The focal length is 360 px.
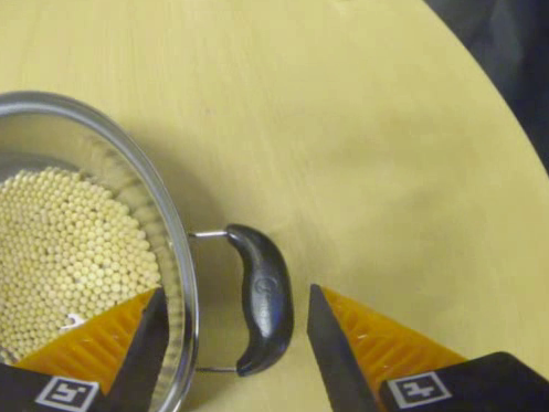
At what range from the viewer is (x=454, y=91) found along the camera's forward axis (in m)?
0.288

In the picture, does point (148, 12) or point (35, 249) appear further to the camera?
point (148, 12)

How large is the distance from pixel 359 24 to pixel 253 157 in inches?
8.14

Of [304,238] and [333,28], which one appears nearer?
[304,238]

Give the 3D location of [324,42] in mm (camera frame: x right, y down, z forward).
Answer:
(52, -174, 303)

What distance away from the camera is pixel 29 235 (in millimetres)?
229

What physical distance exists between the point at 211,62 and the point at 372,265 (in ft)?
0.772

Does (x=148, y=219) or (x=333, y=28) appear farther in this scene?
(x=333, y=28)

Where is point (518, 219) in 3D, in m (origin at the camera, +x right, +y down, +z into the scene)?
(0.205, 0.022, 0.248)

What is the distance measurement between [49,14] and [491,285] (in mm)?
570

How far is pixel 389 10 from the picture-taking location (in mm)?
326

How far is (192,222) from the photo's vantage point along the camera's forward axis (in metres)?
0.240

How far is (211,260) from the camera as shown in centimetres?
23.2

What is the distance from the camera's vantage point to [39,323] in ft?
0.687

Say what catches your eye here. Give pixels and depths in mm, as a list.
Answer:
- table [367,111]: 276 mm

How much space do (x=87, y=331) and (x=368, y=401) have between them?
9.5 centimetres

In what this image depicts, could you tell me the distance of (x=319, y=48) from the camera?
0.300 m

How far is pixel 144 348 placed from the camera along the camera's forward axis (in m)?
0.109
